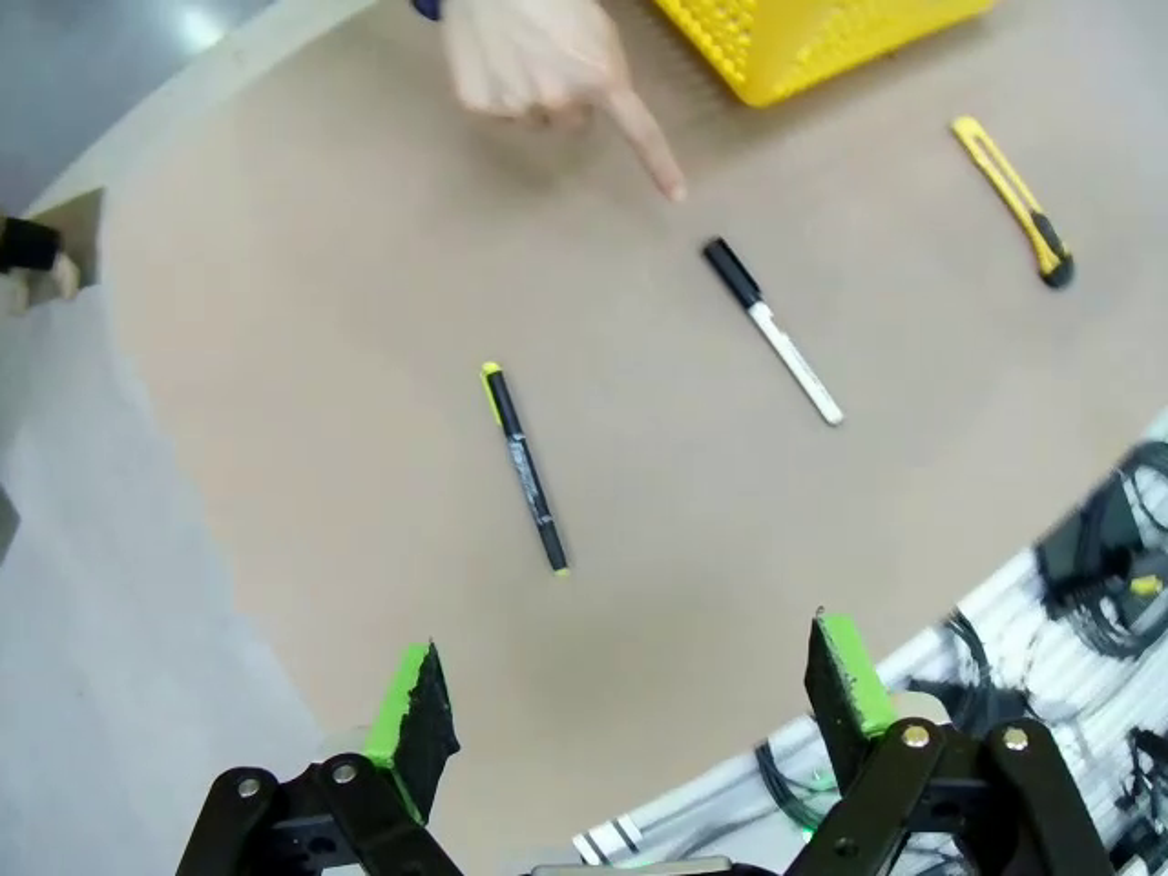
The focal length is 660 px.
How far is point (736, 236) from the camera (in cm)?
40.3
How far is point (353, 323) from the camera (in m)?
0.410
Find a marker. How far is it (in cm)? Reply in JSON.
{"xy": [774, 331], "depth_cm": 39.4}
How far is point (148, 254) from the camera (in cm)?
41.7
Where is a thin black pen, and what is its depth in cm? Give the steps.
Location: (526, 468)
Edge pixels: (488, 364), (561, 573)
Span in the image = sqrt((561 - 488)^2 + (573 - 364)^2) = 221 px
Real span ≈ 13.4 cm
Distance from the camera = focal length * real span / span in the image = 660 * 13.4 / 221 = 40.0 cm
